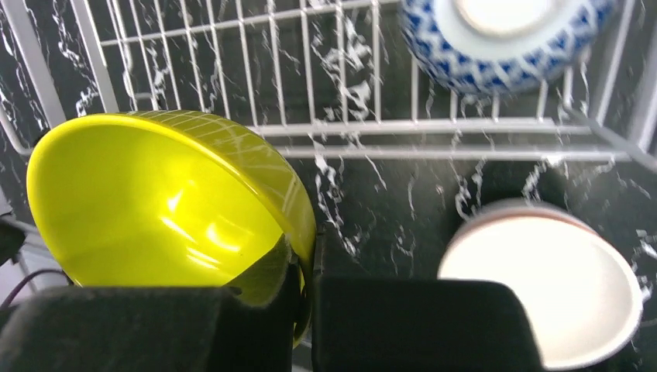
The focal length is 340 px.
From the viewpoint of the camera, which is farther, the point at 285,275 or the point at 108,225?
the point at 108,225

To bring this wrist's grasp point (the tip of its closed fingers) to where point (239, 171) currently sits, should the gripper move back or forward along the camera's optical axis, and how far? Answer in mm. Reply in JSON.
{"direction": "back", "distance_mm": 54}

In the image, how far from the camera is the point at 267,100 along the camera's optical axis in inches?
12.71

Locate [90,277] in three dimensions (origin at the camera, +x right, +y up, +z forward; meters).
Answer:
(-0.104, -0.038, 0.144)

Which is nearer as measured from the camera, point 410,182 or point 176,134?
point 176,134

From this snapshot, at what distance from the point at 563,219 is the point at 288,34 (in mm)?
253

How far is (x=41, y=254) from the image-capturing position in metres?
0.566

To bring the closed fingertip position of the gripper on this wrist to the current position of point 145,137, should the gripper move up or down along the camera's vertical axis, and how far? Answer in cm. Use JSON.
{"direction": "up", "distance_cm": 3.9}

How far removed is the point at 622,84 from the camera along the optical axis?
22.6cm

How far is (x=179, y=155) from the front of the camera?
0.149 meters

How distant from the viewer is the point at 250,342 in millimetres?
50

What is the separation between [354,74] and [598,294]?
23.6 centimetres

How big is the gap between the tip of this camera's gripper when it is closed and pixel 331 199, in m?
0.191

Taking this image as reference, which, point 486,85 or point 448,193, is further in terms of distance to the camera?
point 448,193

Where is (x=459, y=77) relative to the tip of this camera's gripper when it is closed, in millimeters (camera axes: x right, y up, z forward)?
(81, 80, 38)

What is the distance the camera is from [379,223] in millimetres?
331

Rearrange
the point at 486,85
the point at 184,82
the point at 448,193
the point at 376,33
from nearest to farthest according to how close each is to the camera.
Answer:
the point at 486,85 < the point at 376,33 < the point at 448,193 < the point at 184,82

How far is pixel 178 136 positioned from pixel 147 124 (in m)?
0.011

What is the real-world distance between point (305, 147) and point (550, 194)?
0.702ft

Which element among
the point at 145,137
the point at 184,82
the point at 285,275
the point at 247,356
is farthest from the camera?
the point at 184,82

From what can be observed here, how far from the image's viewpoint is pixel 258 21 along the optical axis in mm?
297

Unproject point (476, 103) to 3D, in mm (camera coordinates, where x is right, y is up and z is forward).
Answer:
(115, 67, 261)

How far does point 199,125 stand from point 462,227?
0.754ft

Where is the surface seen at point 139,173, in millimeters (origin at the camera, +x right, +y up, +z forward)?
(-85, 7, 149)

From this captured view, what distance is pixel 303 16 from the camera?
28.2 centimetres

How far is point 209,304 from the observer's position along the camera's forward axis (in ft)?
0.111

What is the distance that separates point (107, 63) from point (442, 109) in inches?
14.41
